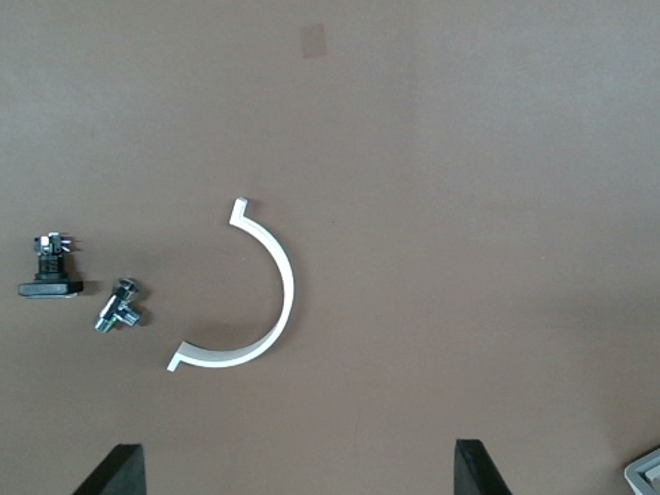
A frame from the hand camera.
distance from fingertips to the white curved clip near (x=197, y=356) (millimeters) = 403
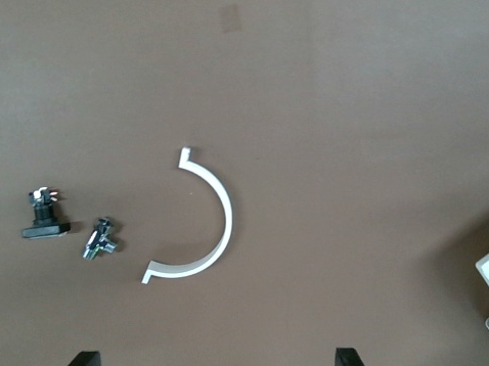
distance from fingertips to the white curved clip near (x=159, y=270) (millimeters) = 389
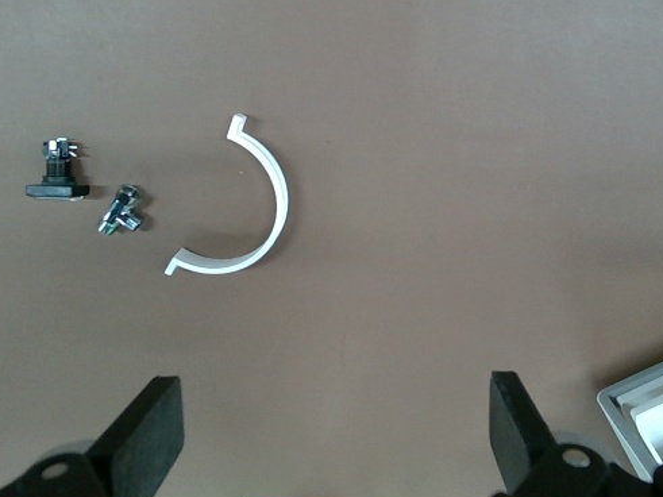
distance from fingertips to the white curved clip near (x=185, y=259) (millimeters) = 447
